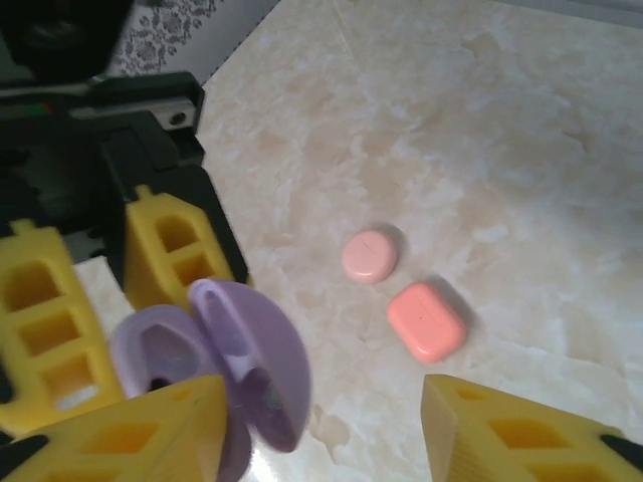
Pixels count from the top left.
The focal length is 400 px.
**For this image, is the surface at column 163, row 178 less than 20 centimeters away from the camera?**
Yes.

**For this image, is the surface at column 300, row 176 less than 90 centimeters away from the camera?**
Yes.

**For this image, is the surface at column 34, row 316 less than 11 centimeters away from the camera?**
Yes.

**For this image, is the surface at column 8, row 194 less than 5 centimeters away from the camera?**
No.

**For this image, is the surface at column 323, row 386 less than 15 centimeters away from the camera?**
No.

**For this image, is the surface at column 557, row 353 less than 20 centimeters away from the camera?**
No.

